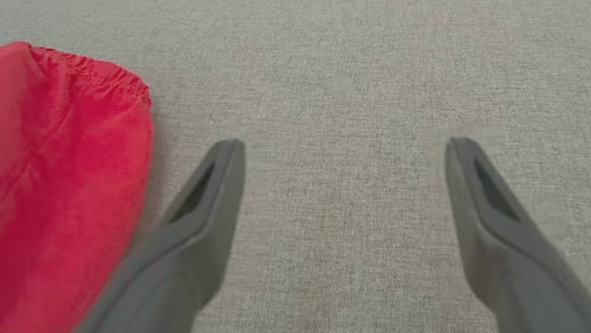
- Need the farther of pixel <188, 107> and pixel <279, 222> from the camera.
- Pixel <188, 107>.
